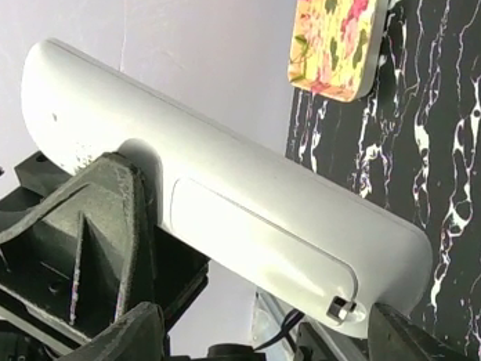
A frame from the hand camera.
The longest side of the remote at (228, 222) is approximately 13.9 cm.
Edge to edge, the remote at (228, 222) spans 3.7 cm.
